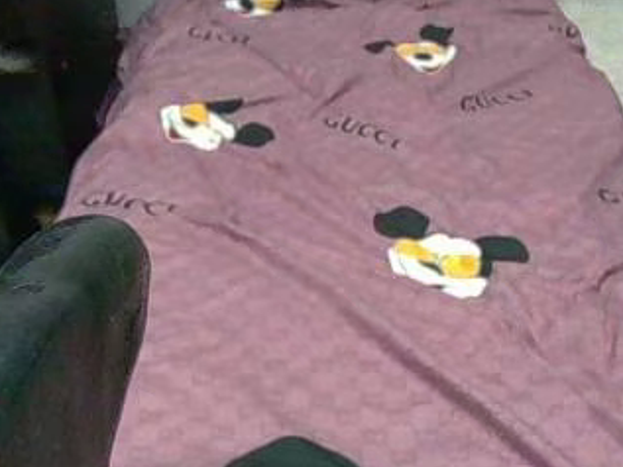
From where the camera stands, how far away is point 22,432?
0.066 m

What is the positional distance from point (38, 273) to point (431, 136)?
0.824 metres

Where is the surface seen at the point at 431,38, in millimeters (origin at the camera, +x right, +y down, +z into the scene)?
(164, -269, 1094)

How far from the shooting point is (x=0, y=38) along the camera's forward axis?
108.1 cm

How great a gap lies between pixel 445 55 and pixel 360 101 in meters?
0.170

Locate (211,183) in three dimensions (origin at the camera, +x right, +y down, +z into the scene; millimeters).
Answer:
(-102, -51, 815)

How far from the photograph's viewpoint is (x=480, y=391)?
55.2 cm

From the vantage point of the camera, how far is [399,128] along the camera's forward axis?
2.943 feet

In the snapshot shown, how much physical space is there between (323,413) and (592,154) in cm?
45.0

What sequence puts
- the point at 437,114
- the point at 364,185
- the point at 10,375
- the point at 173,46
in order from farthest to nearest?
the point at 173,46 → the point at 437,114 → the point at 364,185 → the point at 10,375

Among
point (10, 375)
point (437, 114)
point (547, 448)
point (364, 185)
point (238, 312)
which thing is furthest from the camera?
point (437, 114)

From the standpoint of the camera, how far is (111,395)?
9.3cm

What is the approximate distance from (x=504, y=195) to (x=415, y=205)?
0.089 metres

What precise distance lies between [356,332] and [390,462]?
125mm

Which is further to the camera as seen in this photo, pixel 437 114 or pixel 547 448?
pixel 437 114

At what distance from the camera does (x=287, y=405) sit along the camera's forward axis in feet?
1.840

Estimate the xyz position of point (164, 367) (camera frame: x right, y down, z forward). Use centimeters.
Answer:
(-10.8, 9.8, 59.5)

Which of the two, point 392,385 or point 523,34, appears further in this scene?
point 523,34

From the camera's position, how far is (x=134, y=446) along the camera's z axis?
53.5 centimetres

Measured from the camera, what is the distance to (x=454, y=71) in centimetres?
101.0

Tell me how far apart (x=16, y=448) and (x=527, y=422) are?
51.4 cm

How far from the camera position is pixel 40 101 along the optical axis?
1.153m

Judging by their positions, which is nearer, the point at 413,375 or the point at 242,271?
the point at 413,375
